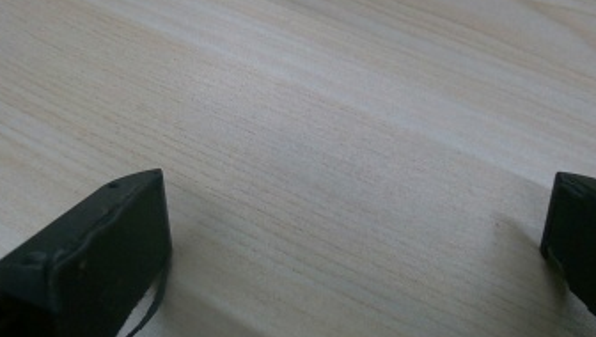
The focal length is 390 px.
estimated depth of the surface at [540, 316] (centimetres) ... 8.7
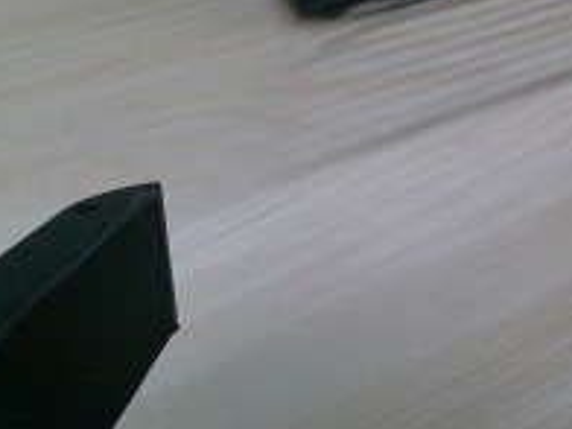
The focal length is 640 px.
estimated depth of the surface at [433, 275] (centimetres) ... 16.8
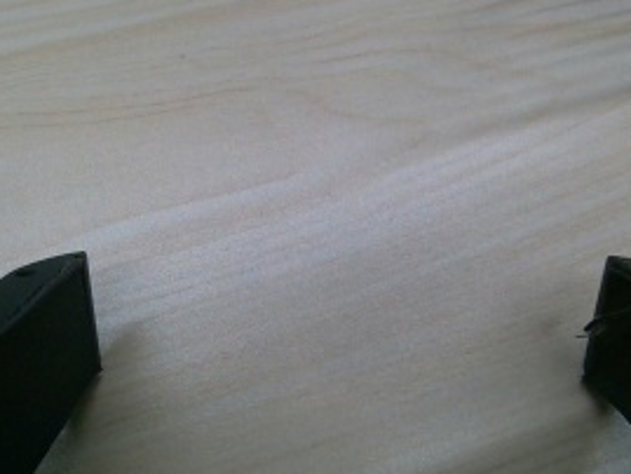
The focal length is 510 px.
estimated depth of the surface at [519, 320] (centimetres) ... 10.6
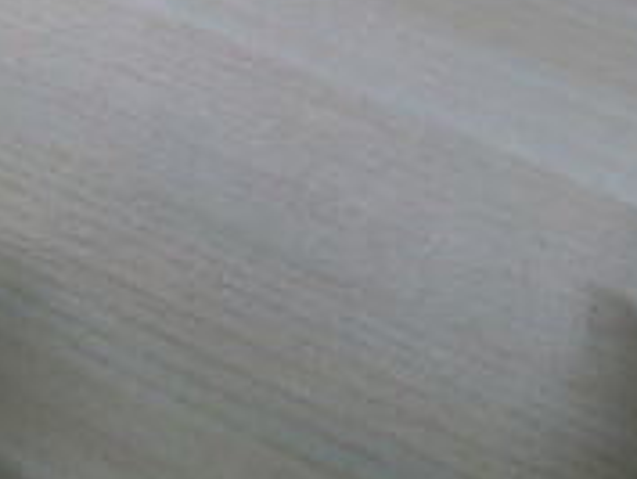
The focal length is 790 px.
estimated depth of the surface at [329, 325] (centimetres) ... 10.1
